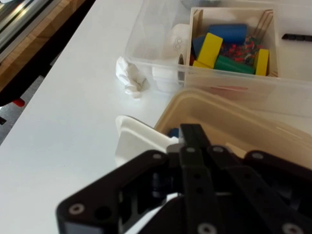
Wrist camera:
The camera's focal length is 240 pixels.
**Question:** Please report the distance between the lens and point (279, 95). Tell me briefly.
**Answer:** Point (279, 95) lies at roughly 32.0 cm from the camera.

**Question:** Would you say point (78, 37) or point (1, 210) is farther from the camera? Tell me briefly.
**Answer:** Between point (1, 210) and point (78, 37), the one that lies farther from the camera is point (78, 37).

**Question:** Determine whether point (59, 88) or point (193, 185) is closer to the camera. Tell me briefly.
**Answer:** In the comparison between point (59, 88) and point (193, 185), the closer to the camera is point (193, 185).

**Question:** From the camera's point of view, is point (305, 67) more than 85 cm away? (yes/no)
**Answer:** No.

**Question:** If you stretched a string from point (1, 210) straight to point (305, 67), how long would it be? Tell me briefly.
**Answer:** As the crow flies, point (1, 210) to point (305, 67) is 54.6 cm.

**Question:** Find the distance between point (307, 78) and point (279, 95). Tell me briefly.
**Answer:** The distance separating point (307, 78) and point (279, 95) is roughly 12.1 cm.

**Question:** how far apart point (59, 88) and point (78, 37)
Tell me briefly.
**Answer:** Between point (59, 88) and point (78, 37), the distance is 12.9 cm.

